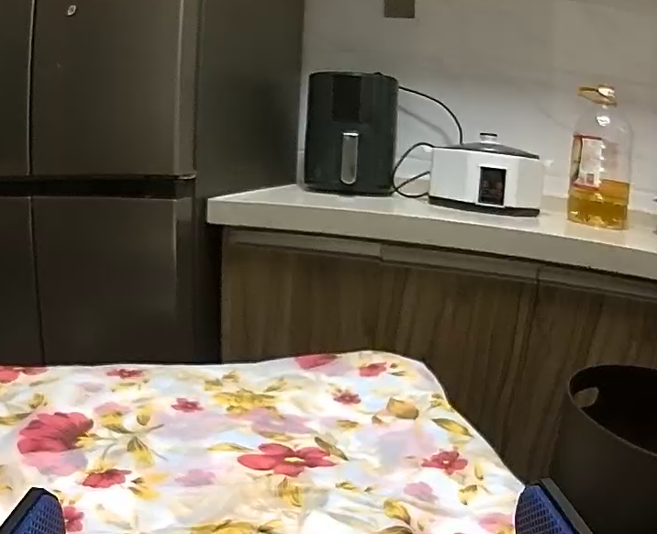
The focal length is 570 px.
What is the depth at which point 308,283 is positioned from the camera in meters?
1.07

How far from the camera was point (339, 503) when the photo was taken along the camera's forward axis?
15.68 inches

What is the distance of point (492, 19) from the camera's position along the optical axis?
4.569ft

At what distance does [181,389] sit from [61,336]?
2.173 ft

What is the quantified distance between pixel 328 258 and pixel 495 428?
463 millimetres

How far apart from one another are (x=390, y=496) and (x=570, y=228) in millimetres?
812

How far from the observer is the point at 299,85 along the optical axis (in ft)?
5.00

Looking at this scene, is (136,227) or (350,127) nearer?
(136,227)

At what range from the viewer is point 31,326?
3.647 ft

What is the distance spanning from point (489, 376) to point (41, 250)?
93.7 cm

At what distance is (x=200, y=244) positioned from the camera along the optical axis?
3.493 feet

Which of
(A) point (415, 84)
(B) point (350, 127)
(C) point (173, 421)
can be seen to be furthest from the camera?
(A) point (415, 84)

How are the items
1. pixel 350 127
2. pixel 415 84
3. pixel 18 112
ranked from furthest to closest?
pixel 415 84 > pixel 350 127 > pixel 18 112

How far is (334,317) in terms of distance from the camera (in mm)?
1073

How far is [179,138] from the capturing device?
0.95m

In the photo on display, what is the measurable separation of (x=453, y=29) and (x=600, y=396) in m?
1.19

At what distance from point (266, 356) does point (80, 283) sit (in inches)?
16.16

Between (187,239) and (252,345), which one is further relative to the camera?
(252,345)

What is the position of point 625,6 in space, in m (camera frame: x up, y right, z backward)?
(0.746, 0.827, -1.280)

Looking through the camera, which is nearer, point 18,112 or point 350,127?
point 18,112

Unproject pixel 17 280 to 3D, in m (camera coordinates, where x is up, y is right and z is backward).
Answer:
(-0.013, -0.680, -1.098)

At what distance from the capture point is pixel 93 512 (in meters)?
0.35

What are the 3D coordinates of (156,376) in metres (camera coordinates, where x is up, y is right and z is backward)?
(-0.121, -0.193, -0.600)
